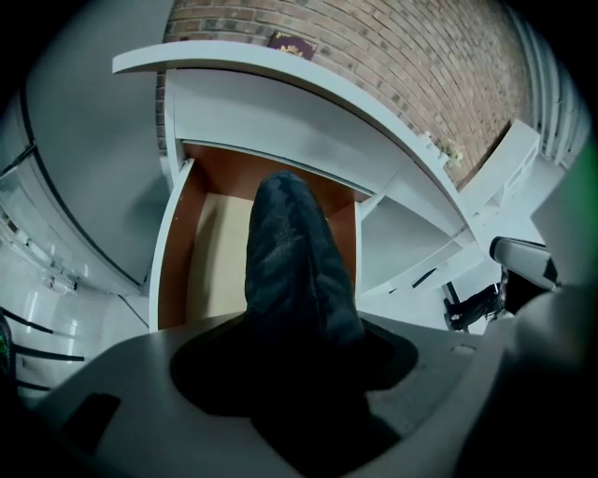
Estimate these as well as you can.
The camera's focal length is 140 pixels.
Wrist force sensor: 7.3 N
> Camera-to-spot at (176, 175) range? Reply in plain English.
151 millimeters, roughly.
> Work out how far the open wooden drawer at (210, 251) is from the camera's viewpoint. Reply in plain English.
Around 241 millimeters.
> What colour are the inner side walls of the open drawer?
Reddish brown
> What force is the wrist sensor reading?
7.3 N
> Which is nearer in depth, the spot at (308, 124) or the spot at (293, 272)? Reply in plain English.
The spot at (293, 272), it seems.
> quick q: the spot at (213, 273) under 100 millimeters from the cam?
no
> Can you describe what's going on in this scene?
A wide fisheye view looks down at a white piece of furniture with its drawer pulled open. A long, dark, rounded object sticks out over the drawer from the gripper side. Behind the furniture is a patterned wall, and other pale furniture and dark equipment sit around the edges.
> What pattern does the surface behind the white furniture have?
A brick pattern
